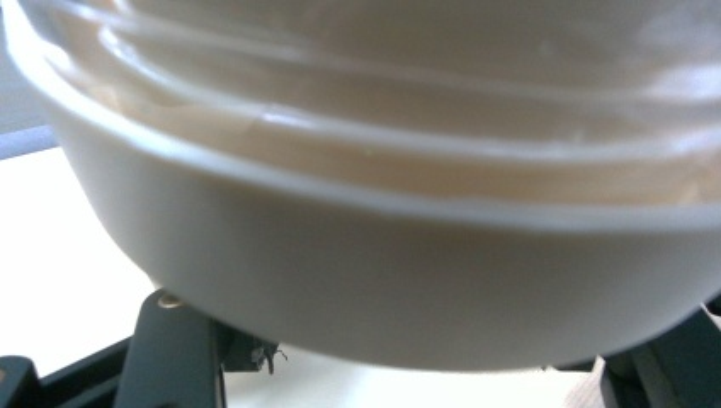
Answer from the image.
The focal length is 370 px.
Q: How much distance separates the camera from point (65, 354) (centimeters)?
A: It's 20.3 cm away.
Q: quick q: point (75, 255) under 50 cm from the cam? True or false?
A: true
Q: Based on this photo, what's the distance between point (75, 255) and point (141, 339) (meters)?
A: ~0.262 m
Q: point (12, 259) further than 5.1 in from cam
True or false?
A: true
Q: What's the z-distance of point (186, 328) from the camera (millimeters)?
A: 58 mm or so.
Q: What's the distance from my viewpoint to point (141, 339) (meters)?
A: Its depth is about 0.056 m.
